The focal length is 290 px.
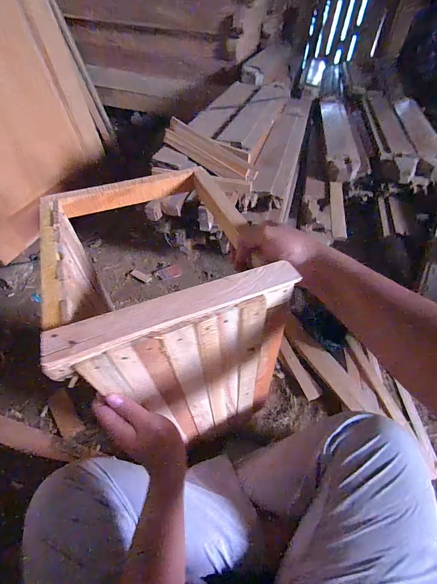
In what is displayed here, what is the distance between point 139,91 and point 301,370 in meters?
1.88

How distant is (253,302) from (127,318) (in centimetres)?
14.7

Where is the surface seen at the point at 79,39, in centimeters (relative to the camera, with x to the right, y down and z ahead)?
(-72.6, -130.9, 152.1)

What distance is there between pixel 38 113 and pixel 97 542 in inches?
52.53

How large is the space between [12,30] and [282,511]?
151.0cm

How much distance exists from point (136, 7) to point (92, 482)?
6.708 feet

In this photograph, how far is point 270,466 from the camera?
1.814ft

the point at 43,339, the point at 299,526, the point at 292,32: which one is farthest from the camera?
the point at 292,32

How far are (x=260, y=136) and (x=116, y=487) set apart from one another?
1196 mm

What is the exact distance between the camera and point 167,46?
5.371 feet

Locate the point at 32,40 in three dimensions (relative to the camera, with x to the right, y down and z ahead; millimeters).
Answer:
(-631, -850, 992)

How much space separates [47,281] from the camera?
0.36m

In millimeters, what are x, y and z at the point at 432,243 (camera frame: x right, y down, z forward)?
(719, -161, 972)

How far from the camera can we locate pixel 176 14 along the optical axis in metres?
1.53

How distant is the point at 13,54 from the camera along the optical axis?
0.96 meters

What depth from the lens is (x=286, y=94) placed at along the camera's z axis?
4.696 ft

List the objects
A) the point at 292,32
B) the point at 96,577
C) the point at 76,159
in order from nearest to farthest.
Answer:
the point at 96,577 < the point at 76,159 < the point at 292,32

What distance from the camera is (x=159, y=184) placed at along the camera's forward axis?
54.5 centimetres

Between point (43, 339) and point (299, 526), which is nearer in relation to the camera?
point (43, 339)

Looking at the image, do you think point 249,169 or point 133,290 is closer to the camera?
point 249,169

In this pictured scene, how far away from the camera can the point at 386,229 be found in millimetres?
1076

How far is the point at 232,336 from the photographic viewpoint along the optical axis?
0.38 metres

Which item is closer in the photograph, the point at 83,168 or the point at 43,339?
the point at 43,339
